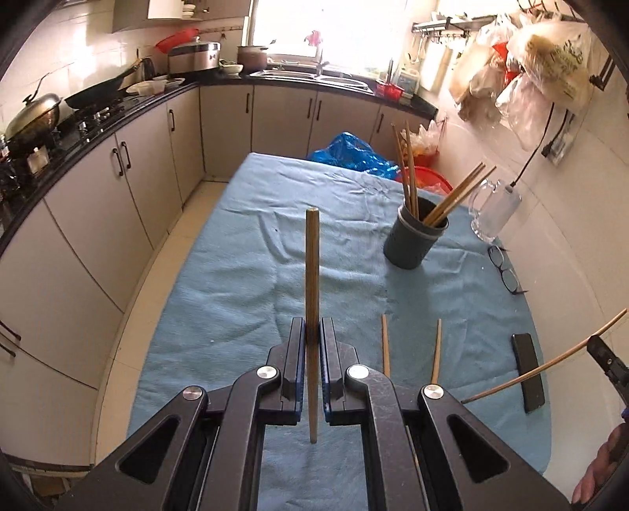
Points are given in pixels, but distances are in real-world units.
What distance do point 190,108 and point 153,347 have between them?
4.625 ft

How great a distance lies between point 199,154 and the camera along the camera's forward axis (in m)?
1.39

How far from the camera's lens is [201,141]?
4.456 feet

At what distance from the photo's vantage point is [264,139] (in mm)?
1370

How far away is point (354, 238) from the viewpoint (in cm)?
41.7

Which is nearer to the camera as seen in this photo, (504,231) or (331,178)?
(331,178)

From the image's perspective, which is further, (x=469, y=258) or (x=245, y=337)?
(x=469, y=258)

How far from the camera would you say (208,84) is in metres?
1.05

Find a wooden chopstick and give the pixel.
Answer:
[313,275]

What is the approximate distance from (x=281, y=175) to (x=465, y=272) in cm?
44.1

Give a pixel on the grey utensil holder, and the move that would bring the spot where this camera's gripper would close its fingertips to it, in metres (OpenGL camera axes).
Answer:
(413, 244), offset (0.156, 0.063, -0.221)

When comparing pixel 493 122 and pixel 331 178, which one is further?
pixel 493 122

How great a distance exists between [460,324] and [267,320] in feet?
1.00

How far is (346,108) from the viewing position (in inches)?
46.60

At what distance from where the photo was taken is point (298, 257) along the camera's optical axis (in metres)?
0.37

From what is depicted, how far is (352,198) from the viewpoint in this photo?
0.49 meters

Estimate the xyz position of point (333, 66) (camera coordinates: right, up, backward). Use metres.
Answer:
(0.155, 1.495, -1.396)

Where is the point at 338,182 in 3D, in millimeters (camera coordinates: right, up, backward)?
(58, 180, -526)

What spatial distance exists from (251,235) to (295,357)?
31.8 centimetres
